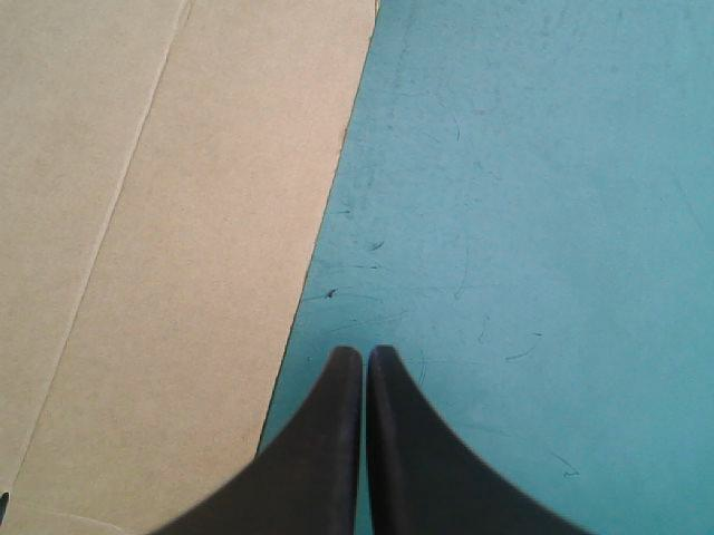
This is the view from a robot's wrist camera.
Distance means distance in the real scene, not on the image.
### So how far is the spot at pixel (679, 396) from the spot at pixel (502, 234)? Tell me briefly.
Just about 0.114 m.

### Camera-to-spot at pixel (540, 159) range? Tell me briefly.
Depth: 0.286 m.

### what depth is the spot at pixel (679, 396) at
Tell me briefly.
Roughly 0.269 m.

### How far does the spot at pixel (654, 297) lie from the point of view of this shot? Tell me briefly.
Depth: 0.277 m.

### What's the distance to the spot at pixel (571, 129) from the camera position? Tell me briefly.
About 0.290 m from the camera.

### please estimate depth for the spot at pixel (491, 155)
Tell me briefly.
The camera is 0.285 m from the spot at pixel (491, 155).

